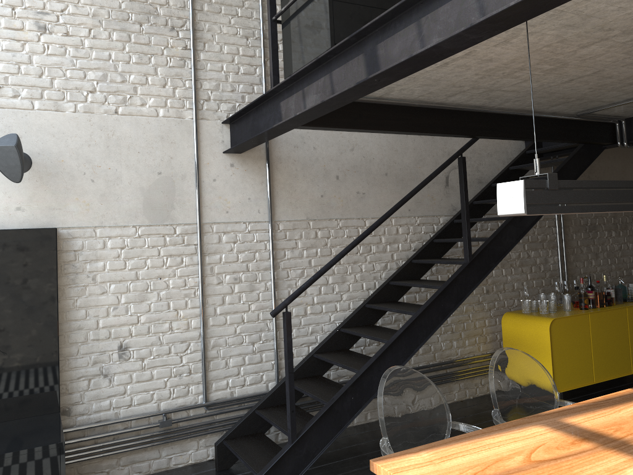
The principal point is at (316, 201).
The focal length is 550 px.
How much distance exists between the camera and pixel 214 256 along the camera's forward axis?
4116mm

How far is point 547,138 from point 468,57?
186cm

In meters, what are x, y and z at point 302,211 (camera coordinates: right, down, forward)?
(-0.11, 0.08, 4.47)

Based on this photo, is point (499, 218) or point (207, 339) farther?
point (499, 218)

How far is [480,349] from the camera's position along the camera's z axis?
5.23 metres

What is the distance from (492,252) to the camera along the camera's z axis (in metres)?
4.17

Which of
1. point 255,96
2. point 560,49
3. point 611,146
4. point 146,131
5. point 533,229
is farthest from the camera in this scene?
point 533,229

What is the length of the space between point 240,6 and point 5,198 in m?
2.24

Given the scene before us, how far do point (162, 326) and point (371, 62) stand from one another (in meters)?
2.48

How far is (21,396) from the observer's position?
3383mm

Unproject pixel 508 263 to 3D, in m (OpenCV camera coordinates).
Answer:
(1.92, 0.62, 5.48)

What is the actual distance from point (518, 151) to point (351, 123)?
9.33 ft

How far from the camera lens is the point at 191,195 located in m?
4.06

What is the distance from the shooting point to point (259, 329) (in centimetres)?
422

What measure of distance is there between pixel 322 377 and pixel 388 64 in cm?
260

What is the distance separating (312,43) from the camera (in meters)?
3.04

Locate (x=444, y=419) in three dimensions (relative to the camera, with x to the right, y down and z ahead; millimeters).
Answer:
(598, 1019, 2561)

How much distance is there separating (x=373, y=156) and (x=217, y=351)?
2.10 metres

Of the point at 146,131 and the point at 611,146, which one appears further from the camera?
the point at 611,146

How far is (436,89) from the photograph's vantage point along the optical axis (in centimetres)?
348

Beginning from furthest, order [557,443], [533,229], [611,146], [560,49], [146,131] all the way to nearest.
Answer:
[533,229] → [611,146] → [146,131] → [560,49] → [557,443]

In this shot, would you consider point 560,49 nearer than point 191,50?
Yes

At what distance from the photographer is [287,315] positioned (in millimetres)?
3335
